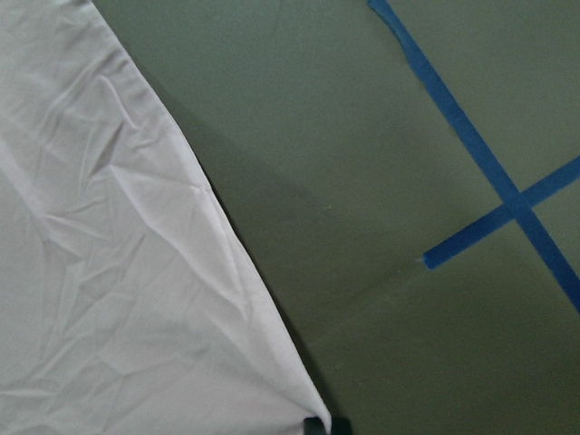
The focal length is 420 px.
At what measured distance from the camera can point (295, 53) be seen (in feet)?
0.816

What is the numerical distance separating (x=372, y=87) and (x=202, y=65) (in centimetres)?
10.3

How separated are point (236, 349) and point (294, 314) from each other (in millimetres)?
38

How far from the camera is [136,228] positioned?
0.258m

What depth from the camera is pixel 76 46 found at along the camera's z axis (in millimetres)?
269

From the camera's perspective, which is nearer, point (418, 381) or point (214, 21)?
point (418, 381)

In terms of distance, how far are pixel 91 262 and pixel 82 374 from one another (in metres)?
0.070

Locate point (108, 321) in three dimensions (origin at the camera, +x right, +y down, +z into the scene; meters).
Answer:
(-0.113, 0.065, 0.260)

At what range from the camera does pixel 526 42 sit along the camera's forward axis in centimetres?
23.1

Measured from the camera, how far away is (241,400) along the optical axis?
0.757 ft

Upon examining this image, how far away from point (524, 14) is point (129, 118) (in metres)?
0.239

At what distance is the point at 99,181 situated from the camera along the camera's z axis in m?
0.265

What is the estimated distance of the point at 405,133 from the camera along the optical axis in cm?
24.0

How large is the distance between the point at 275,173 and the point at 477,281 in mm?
130

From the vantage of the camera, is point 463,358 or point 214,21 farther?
point 214,21

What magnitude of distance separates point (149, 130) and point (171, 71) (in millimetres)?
39

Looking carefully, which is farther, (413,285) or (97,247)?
(97,247)

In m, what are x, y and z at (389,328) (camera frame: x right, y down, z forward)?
(0.056, 0.064, 0.238)

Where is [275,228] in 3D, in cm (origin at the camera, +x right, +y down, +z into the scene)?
(-0.9, 0.8, 24.9)

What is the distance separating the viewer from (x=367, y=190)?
24.2cm

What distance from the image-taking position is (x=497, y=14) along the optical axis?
0.234 meters
